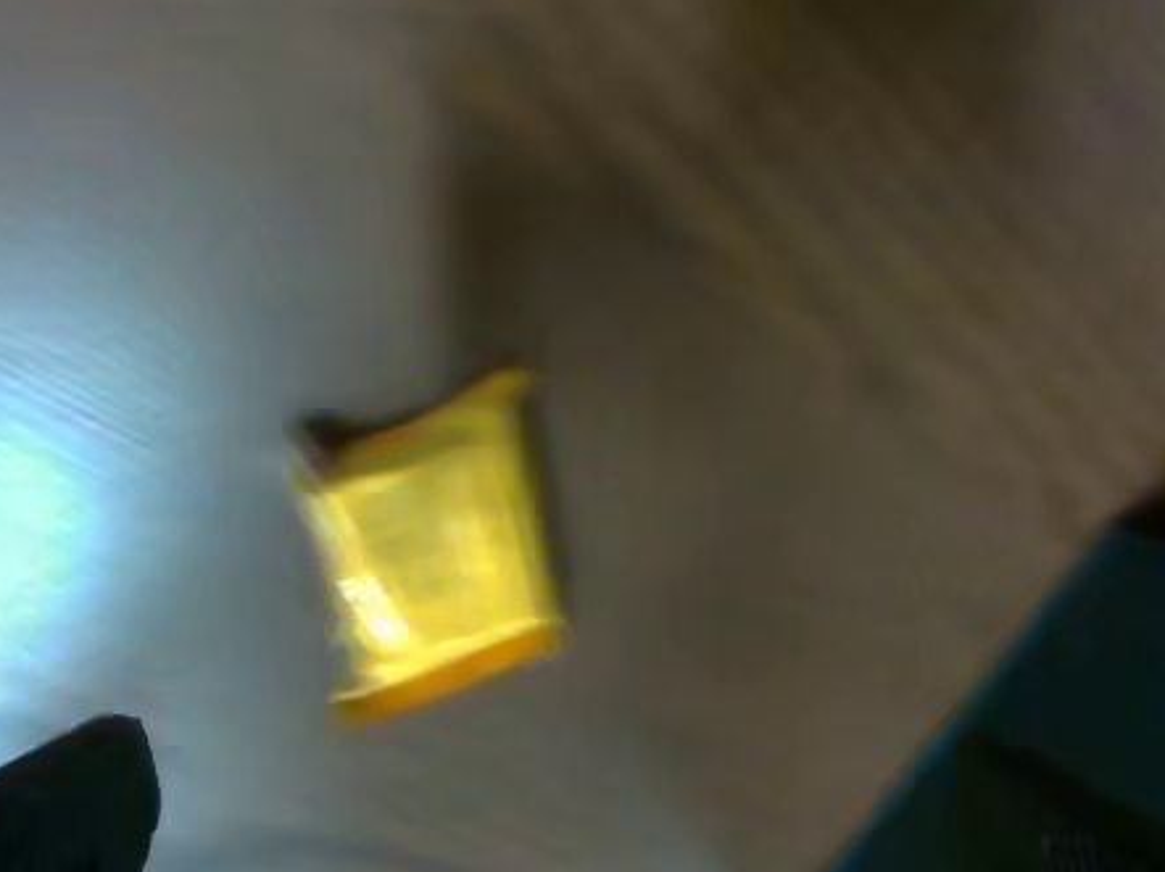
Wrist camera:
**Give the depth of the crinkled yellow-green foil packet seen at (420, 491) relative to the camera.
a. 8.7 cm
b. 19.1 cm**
b

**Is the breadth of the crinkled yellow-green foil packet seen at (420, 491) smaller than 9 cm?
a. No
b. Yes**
b

